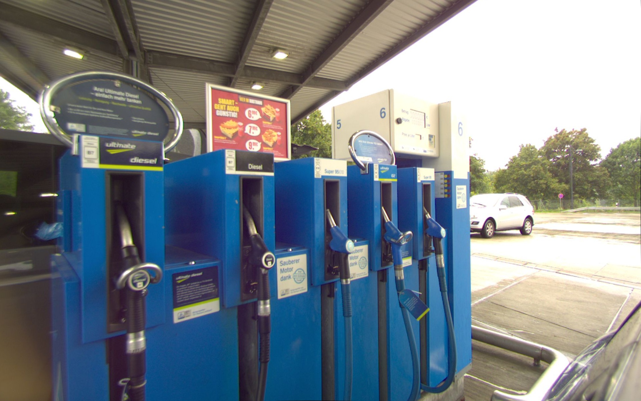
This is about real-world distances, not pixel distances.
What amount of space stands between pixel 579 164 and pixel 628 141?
35.0 ft

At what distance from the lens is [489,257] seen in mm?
8650

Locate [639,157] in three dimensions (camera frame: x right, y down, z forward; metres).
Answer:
(46.11, -5.38, 47.30)

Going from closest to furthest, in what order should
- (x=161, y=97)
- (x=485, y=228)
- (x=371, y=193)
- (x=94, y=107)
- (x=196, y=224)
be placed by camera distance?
1. (x=161, y=97)
2. (x=371, y=193)
3. (x=196, y=224)
4. (x=485, y=228)
5. (x=94, y=107)

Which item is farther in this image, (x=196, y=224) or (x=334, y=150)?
(x=196, y=224)

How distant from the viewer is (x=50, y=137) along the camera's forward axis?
6.43ft

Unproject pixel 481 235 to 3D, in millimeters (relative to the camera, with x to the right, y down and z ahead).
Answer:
(6607, 1483, 13254)

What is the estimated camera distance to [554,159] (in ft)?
162

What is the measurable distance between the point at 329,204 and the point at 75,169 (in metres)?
1.39

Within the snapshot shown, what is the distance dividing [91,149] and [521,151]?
2466 inches

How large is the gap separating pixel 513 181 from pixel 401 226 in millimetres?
41841

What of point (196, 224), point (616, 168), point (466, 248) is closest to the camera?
point (196, 224)

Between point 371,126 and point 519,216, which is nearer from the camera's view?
point 371,126

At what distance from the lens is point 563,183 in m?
47.7

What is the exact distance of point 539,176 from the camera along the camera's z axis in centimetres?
4882

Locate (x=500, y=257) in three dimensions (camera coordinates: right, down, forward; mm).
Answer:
(4658, 1492, 8392)

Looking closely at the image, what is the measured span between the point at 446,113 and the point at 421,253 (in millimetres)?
7389

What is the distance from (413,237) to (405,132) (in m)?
11.2

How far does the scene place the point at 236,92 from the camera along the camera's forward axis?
59.9 inches

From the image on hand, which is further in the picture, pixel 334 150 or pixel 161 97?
pixel 334 150

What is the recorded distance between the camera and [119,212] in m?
1.50

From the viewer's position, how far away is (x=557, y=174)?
50499mm

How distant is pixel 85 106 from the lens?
13515 millimetres
